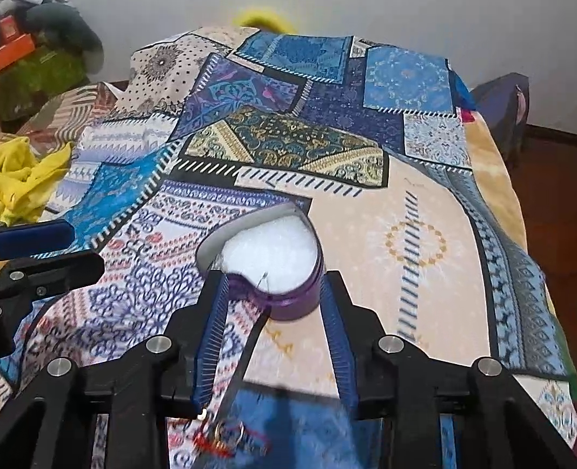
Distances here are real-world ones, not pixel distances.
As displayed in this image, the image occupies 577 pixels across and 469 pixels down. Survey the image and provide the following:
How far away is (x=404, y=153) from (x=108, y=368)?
1.799ft

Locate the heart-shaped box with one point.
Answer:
(271, 266)

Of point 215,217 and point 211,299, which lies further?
point 215,217

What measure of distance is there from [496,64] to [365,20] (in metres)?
0.647

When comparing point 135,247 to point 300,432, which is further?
point 135,247

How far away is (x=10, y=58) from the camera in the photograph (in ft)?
3.129

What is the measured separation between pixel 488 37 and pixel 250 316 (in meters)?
1.529

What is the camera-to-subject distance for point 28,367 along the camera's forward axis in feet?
0.610

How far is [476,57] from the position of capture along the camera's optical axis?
1168 millimetres

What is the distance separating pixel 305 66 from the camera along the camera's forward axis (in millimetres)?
699

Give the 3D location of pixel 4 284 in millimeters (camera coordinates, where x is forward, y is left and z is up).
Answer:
(99, 114, -25)

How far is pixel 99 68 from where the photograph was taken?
1.473m

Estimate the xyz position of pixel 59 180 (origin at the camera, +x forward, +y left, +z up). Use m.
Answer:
(0.523, 0.434, 0.093)

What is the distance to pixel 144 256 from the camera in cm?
29.2

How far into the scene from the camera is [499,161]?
0.512 metres

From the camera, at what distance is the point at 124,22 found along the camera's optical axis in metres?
1.263

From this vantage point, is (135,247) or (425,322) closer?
(425,322)

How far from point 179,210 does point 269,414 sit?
0.227 metres
